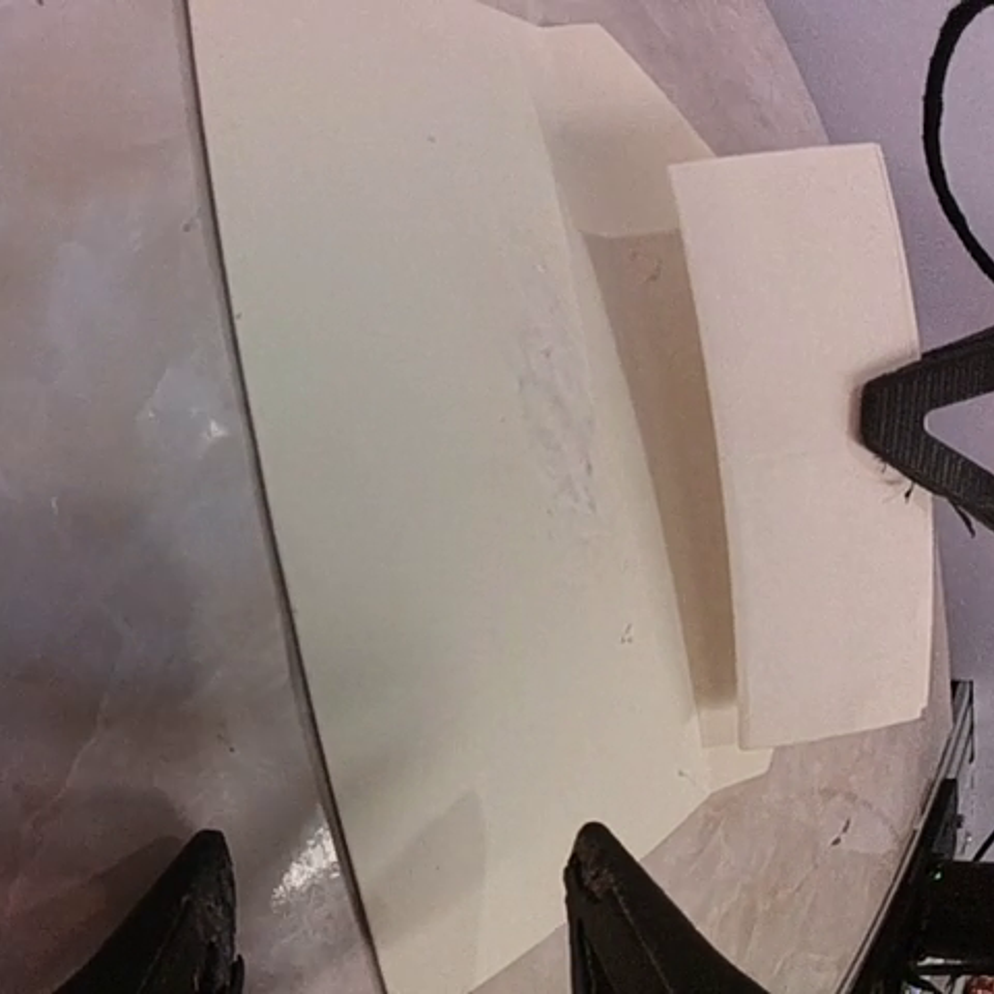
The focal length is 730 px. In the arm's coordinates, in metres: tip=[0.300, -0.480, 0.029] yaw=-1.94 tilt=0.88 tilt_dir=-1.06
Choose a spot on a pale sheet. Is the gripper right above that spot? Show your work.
Pale sheet: at (792, 237)
Where the gripper would land: (327, 832)
Gap right in the picture ≈ 0.085 m
Gap up in the picture ≈ 0.112 m
Picture right, in the arm's axes = (cos(yaw), sin(yaw)) = (cos(-1.94), sin(-1.94)) = (-0.361, -0.933)
Picture up, in the arm's axes = (-sin(yaw), cos(yaw)) = (0.933, -0.361)
Move = gap right · picture right + gap up · picture up = 0.085 · (-0.361, -0.933) + 0.112 · (0.933, -0.361) = (0.074, -0.120) m
Target = tip + move = (0.300, -0.480) + (0.074, -0.120) = (0.374, -0.600) m
Length of the move = √(0.074² + (-0.120)²) = 0.141 m
Lined up (within 0.02 m)? 0.141 ≥ 0.02, so no
